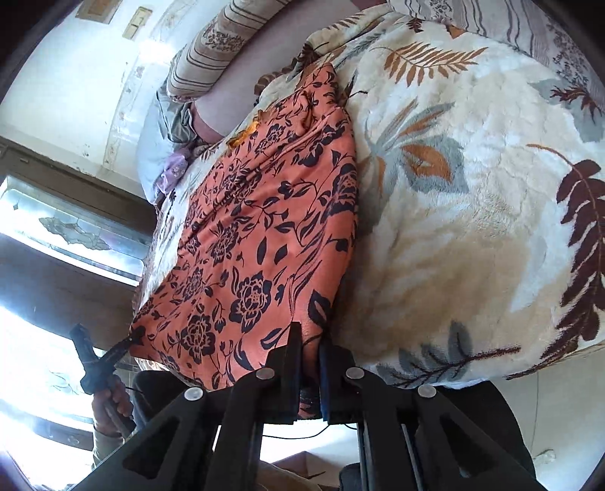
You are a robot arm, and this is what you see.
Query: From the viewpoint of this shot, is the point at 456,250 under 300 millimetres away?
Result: yes
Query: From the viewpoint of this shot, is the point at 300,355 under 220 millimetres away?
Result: yes
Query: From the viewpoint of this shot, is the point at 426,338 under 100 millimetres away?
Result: no
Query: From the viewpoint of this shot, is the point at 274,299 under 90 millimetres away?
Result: no
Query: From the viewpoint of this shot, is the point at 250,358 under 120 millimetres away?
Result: no
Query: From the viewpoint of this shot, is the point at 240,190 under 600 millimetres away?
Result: yes
